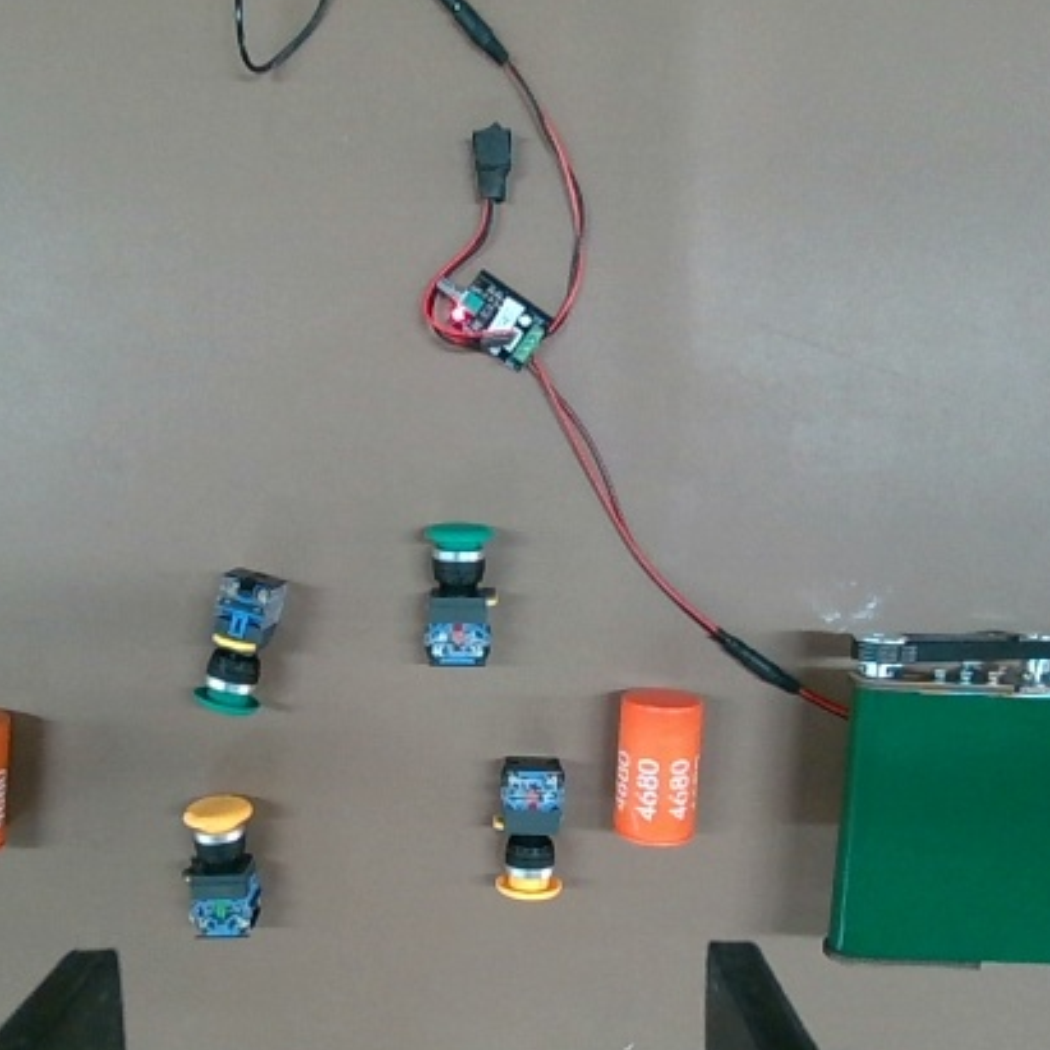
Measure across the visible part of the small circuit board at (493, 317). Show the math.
Real span ≈ 5.0 cm
Edge pixels: (461, 294), (536, 347)
Span in pixels = √((536 − 461)² + (347 − 294)²) = 92 px
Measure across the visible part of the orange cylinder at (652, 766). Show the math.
Real span ≈ 4.5 cm
Edge pixels: (616, 764), (697, 770)
Span in pixels = √((697 − 616)² + (770 − 764)²) = 81 px
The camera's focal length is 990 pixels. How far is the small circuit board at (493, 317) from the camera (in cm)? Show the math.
Depth = focal length × real span ÷ span in pixels = 990 × 5.0 ÷ 92 = 53.8 cm
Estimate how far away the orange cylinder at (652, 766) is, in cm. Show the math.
Depth = focal length × real span ÷ span in pixels = 990 × 4.5 ÷ 81 = 55.0 cm
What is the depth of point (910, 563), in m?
0.574
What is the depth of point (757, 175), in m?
0.543
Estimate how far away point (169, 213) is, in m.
0.547
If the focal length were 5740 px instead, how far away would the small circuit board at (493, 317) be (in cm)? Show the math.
Depth = focal length × real span ÷ span in pixels = 5740 × 5.0 ÷ 92 = 312.0 cm
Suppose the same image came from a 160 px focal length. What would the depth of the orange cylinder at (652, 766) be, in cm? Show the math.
Depth = focal length × real span ÷ span in pixels = 160 × 4.5 ÷ 81 = 8.9 cm
